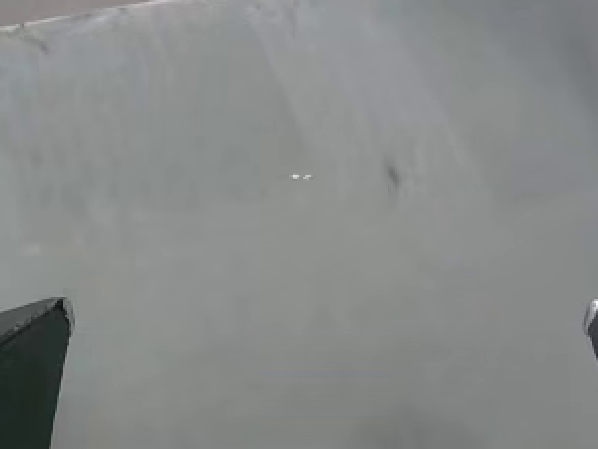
Of the two, point (429, 290) and point (388, 6), which one is farther back?
Answer: point (388, 6)
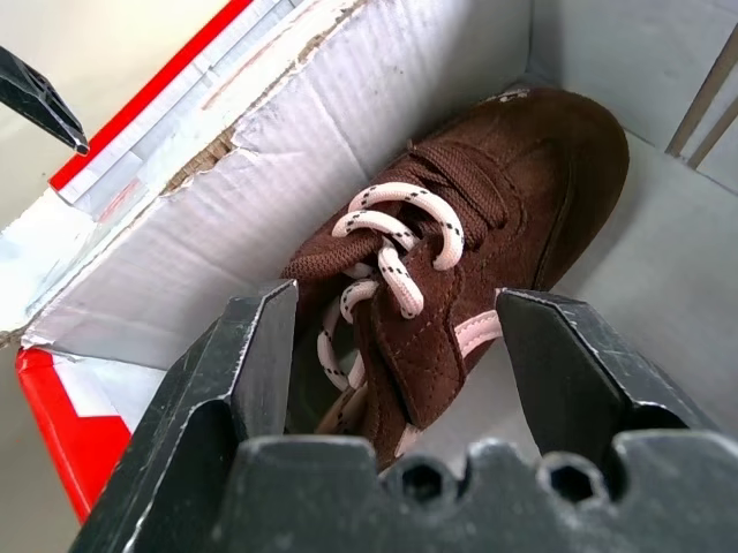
Of the two, point (394, 129) and point (284, 281), which one is farther back?
Answer: point (394, 129)
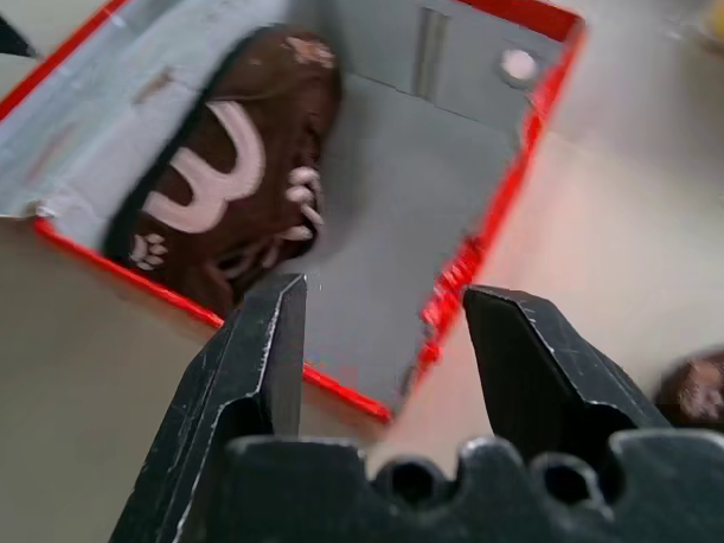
Of the two, point (298, 281) and point (228, 296), which one is farther back?
Answer: point (228, 296)
